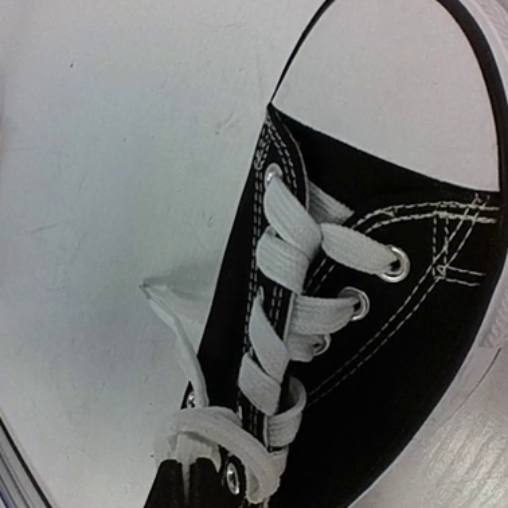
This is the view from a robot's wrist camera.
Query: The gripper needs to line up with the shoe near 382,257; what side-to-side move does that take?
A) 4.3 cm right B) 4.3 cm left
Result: A) 4.3 cm right
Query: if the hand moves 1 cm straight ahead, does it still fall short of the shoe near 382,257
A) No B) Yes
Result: B) Yes
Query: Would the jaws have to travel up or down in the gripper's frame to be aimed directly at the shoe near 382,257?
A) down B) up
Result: B) up
